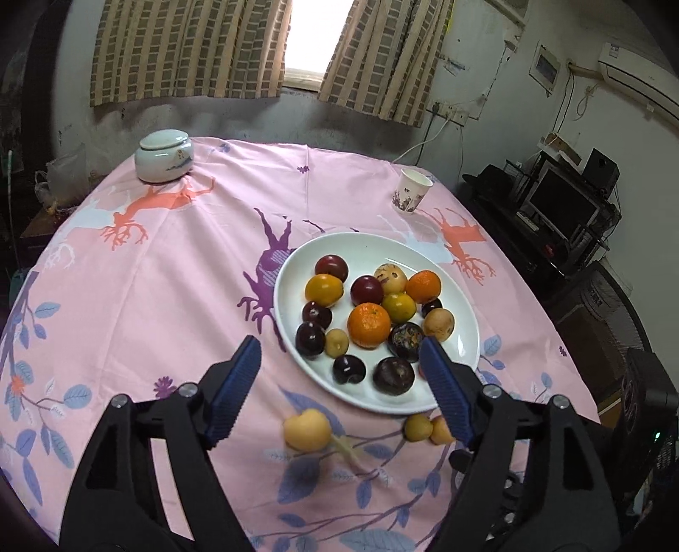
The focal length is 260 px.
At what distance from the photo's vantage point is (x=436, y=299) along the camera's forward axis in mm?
318

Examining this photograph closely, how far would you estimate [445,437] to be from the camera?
19.1cm

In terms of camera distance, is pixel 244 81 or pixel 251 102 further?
pixel 251 102

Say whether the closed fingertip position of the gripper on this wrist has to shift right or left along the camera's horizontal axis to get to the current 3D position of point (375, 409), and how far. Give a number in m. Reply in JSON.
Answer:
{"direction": "right", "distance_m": 0.031}

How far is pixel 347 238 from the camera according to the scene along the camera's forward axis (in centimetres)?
36.6

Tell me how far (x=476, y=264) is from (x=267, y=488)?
0.478m

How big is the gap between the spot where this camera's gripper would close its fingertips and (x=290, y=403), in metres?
0.125

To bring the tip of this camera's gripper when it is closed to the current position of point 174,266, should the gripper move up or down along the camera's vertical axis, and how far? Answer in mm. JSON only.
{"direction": "up", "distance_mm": 38}

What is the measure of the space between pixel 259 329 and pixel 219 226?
192 millimetres

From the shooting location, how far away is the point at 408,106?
90.5 cm

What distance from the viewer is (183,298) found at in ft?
0.844

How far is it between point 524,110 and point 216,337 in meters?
1.773

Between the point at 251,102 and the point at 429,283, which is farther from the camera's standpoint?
the point at 251,102

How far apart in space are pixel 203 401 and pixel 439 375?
84 mm

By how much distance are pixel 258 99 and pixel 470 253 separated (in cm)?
100.1

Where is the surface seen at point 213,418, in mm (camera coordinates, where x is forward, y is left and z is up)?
(60, 36, -43)

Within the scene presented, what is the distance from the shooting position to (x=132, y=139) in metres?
0.808

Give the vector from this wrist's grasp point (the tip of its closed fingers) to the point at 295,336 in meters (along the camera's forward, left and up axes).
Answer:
(0.114, 0.042, -0.029)

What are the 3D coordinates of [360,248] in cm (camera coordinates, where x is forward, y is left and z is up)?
(37.2, -3.0, 3.0)

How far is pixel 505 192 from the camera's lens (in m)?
1.105

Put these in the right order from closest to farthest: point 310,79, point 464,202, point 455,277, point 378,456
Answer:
1. point 378,456
2. point 455,277
3. point 310,79
4. point 464,202

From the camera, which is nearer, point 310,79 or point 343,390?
point 343,390

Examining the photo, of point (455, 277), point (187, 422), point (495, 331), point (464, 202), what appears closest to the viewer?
point (187, 422)

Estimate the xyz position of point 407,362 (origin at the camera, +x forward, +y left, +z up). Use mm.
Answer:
(248, -69, -94)

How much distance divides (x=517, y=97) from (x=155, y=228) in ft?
5.639

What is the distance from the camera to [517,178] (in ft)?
3.899

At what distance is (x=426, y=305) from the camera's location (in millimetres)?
316
